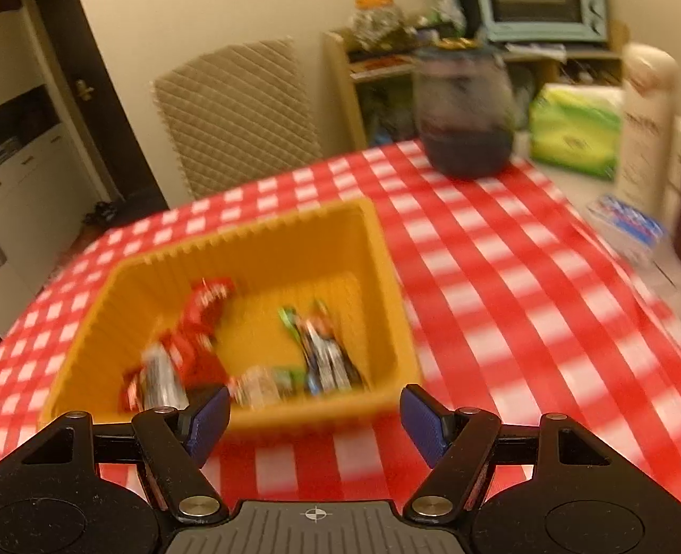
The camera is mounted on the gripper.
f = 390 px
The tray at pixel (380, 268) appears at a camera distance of 27.0 cm.
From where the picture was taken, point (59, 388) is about 24.2 cm away.
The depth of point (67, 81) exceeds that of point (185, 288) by 190.8 cm.
